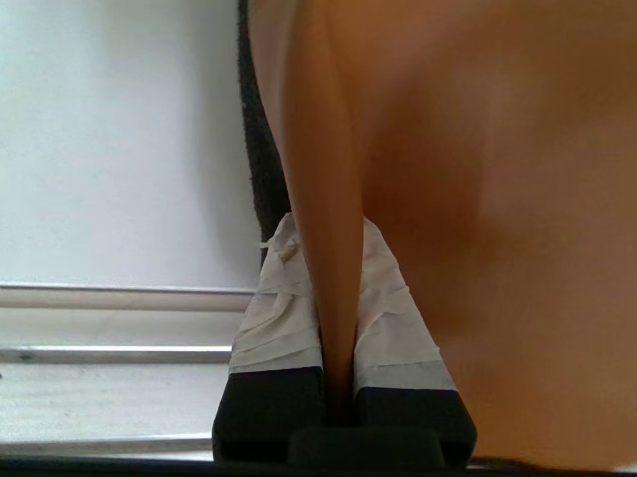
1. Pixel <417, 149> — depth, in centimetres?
about 16.0 centimetres
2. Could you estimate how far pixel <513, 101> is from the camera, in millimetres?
about 164 millimetres
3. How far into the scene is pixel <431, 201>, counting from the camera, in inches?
about 6.6 inches
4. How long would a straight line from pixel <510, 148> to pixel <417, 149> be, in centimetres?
about 3.7 centimetres
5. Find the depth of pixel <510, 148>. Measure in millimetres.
about 168 millimetres
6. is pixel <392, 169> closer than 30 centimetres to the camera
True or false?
true
